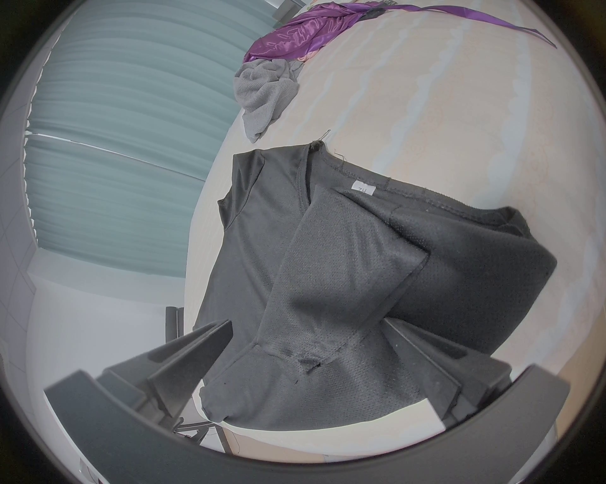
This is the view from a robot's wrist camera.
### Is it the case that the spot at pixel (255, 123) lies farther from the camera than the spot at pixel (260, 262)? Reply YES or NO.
YES.

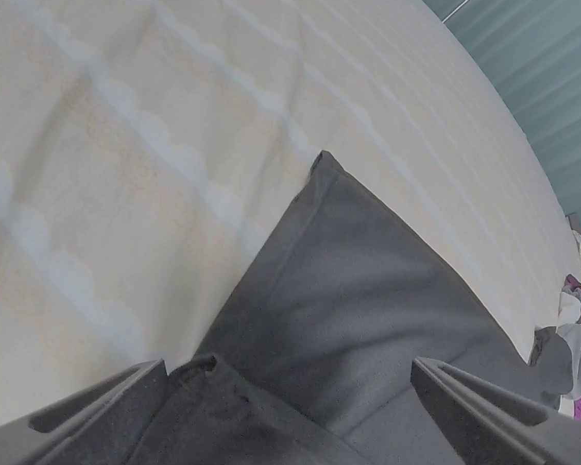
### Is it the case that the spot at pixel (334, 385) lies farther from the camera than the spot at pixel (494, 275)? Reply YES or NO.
NO.

